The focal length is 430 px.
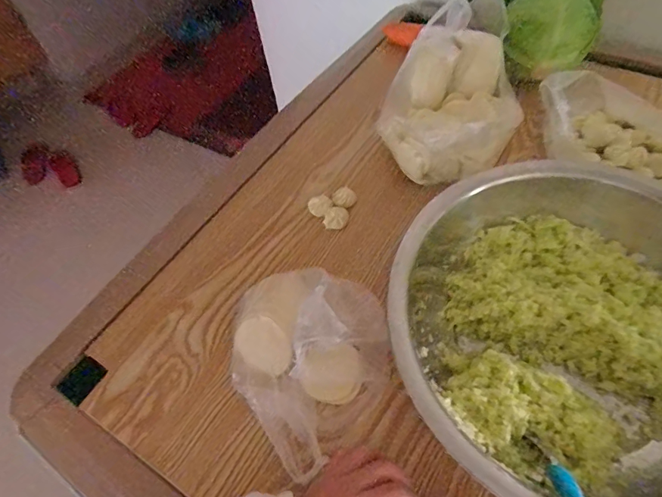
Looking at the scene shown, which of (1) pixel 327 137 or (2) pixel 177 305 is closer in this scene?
(2) pixel 177 305

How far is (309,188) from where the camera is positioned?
1.942 feet

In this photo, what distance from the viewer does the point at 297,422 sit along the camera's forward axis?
1.273 feet

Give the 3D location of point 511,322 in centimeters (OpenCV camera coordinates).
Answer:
(17.8, 7.2, 41.4)

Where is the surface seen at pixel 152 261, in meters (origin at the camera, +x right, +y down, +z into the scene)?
(-0.221, 0.016, 0.543)

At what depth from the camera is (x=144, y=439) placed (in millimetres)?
419

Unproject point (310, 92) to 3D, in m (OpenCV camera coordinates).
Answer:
(-0.034, -0.264, 0.731)

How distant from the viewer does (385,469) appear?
0.339 metres

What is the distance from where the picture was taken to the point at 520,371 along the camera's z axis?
14.64 inches

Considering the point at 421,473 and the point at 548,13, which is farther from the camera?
the point at 548,13

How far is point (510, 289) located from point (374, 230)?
0.185 m

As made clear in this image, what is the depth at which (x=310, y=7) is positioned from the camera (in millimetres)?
1051

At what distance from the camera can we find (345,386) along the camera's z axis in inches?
16.10

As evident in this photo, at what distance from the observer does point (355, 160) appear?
615mm

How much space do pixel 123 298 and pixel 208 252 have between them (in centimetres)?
10.9

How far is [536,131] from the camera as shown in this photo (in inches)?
23.73

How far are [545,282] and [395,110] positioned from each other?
0.287 metres

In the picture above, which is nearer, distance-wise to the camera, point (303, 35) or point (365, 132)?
point (365, 132)

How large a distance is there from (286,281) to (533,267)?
261 mm

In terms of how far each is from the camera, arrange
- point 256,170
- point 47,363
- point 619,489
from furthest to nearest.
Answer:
point 256,170 → point 47,363 → point 619,489

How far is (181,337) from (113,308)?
0.318 feet

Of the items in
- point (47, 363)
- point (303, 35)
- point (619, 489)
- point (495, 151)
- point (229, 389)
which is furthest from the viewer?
point (303, 35)

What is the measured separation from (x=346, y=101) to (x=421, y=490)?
0.561 metres
